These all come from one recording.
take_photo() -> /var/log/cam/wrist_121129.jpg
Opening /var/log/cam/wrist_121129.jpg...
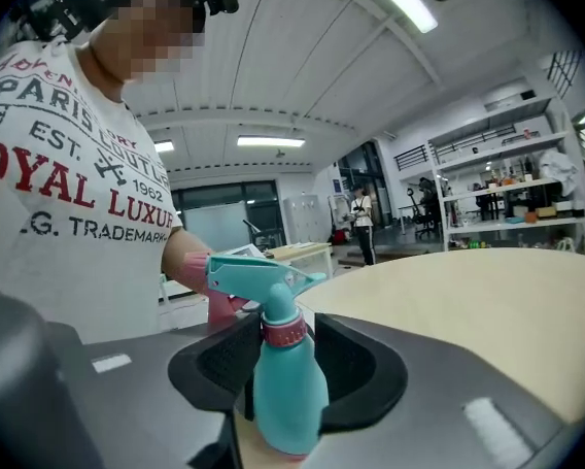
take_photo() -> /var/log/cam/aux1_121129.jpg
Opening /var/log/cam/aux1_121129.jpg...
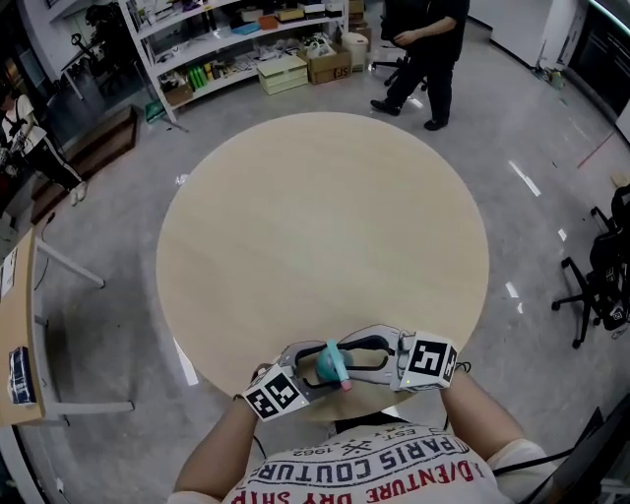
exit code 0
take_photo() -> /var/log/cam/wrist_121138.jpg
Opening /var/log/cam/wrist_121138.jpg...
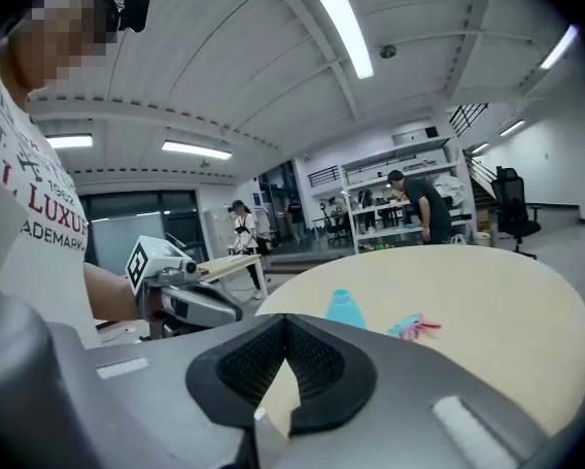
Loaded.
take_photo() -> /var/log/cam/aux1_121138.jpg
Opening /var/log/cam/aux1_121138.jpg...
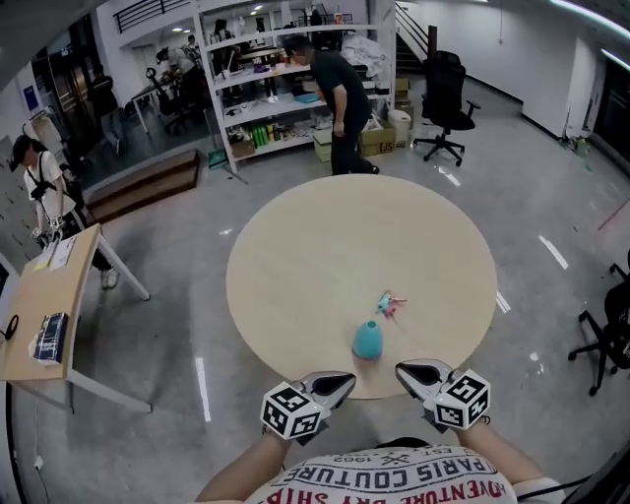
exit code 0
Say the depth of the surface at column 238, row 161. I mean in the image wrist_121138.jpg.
3.47 m
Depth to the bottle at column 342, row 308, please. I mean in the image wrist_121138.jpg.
0.21 m
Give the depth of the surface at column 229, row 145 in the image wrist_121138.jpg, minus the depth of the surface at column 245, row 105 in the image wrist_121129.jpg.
0.92 m
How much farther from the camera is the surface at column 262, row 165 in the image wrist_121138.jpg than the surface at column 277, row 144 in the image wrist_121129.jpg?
1.30 m
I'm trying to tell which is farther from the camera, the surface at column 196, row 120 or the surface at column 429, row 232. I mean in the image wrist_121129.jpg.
The surface at column 429, row 232
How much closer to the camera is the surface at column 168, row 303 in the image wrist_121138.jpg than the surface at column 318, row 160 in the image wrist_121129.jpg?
3.94 m
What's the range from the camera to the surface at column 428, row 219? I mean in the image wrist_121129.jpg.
2.88 m
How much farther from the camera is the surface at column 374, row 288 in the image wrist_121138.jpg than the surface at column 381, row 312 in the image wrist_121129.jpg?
0.18 m
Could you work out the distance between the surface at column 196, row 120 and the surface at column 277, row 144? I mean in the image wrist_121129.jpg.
1.33 m
